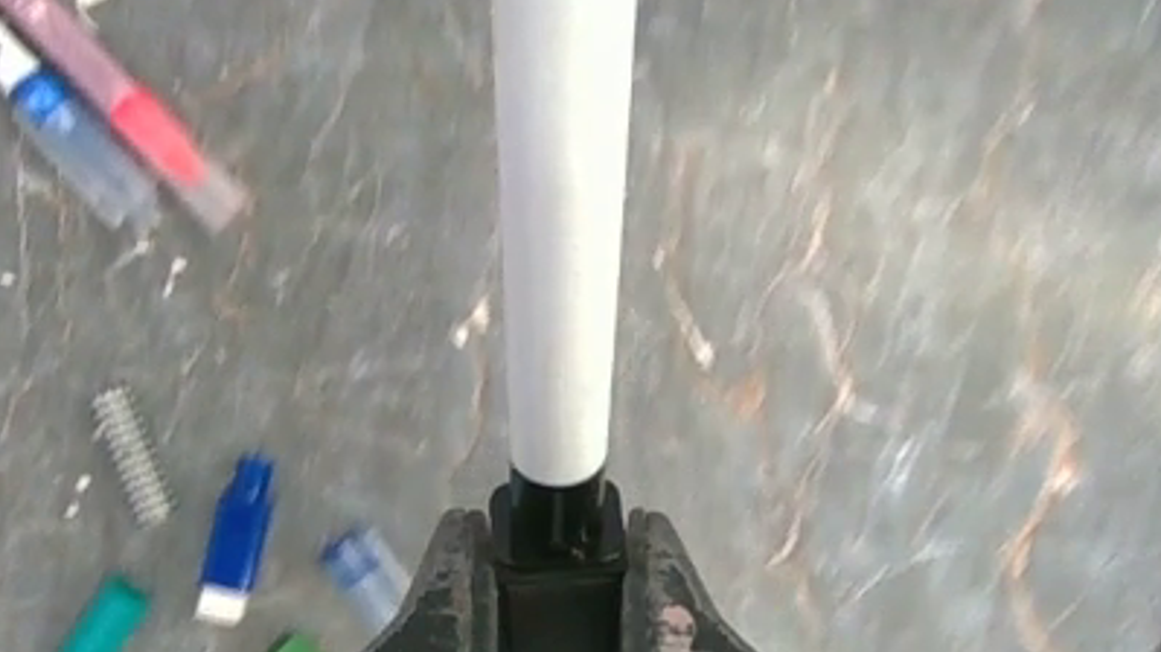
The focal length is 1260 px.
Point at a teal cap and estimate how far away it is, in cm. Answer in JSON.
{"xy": [114, 612], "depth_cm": 31.5}
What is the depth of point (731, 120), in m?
0.336
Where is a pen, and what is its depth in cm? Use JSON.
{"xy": [53, 123], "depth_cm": 31.2}
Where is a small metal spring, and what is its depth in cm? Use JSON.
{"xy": [114, 406], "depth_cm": 31.9}
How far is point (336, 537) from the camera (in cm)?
32.8
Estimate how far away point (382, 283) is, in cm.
32.8
